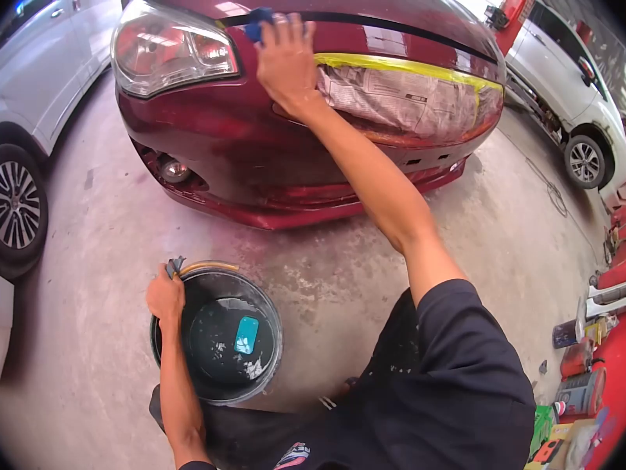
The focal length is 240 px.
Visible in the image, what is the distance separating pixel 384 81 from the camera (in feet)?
1.256

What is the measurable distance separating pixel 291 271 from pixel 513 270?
131.9 centimetres

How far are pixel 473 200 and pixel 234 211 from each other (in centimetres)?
137.0

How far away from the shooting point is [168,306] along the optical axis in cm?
43.0

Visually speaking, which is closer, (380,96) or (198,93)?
(198,93)

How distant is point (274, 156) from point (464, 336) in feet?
2.104

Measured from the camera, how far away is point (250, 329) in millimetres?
662

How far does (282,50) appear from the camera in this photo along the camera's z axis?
0.285 metres

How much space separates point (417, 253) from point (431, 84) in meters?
0.383

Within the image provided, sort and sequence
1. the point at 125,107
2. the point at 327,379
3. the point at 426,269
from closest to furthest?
the point at 426,269 < the point at 125,107 < the point at 327,379

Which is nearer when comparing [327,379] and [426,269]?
[426,269]

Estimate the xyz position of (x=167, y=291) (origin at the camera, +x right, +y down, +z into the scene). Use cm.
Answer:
(-31.1, 11.9, 43.8)

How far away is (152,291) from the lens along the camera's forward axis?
0.439 metres

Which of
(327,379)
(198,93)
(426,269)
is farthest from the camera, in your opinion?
(327,379)

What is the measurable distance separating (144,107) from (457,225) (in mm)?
1371

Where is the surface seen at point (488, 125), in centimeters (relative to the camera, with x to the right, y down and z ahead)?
(62.2, -39.1, 62.1)

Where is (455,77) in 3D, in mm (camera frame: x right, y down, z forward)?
(330, -362, 393)

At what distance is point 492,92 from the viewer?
49.0 centimetres

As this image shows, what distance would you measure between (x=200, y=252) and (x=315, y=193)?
0.520 metres

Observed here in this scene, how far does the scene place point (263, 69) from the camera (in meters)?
0.307

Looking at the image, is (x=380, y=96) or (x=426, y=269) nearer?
(x=426, y=269)

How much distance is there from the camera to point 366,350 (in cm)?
77.0

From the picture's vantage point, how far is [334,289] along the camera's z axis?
2.857 feet
